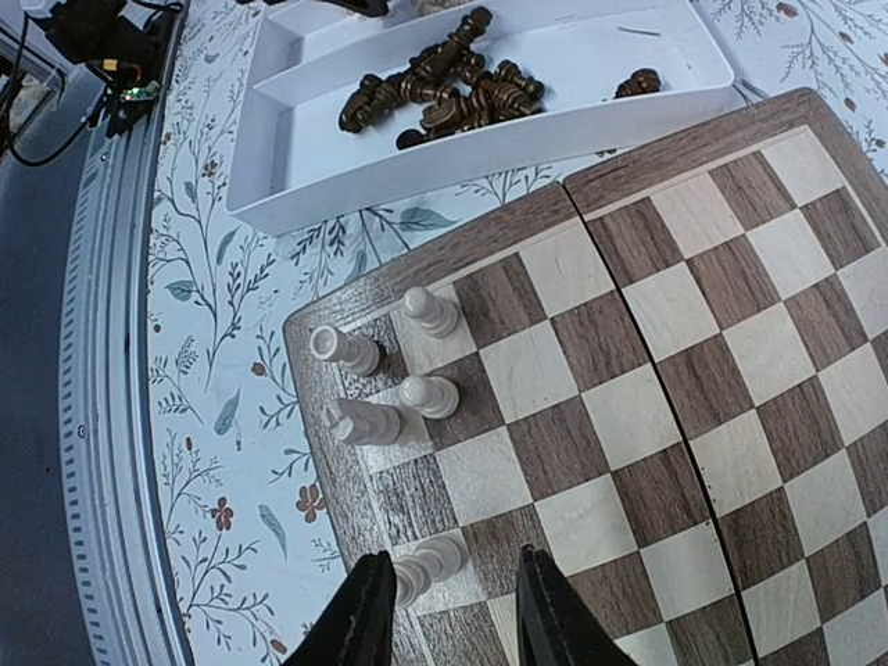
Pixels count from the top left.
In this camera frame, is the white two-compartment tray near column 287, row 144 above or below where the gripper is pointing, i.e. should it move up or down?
up
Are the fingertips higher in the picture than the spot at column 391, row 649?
yes
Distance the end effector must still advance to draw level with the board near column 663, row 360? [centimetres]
7.6
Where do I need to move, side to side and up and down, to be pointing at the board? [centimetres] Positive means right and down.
[7.7, -1.0]
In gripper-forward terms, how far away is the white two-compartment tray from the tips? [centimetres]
24.1
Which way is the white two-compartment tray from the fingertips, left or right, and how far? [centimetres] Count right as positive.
-10.2
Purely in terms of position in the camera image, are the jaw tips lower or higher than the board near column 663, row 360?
lower
